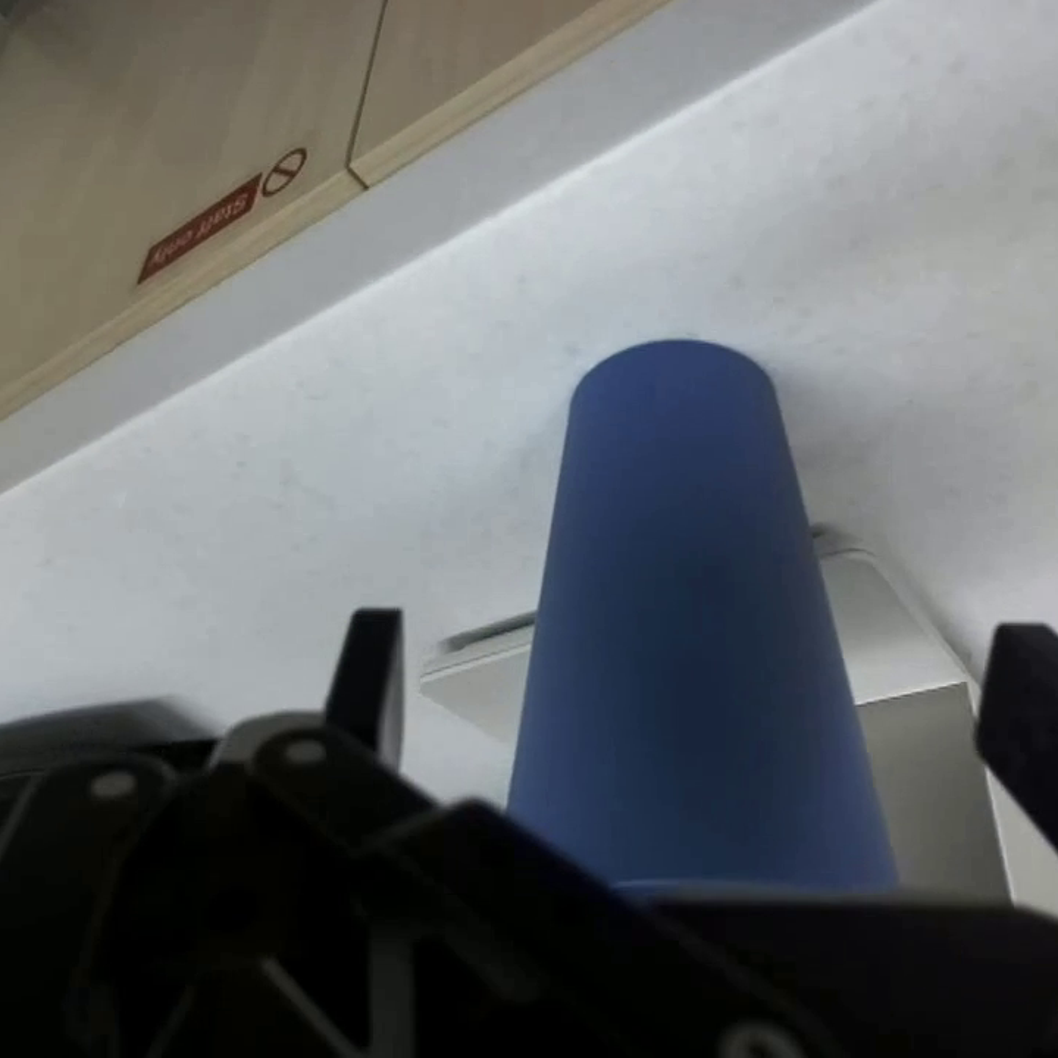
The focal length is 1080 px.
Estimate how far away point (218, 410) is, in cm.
32.4
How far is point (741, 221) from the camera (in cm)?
25.4
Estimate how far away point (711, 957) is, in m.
0.078
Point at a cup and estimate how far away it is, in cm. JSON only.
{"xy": [681, 589], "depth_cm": 23.4}
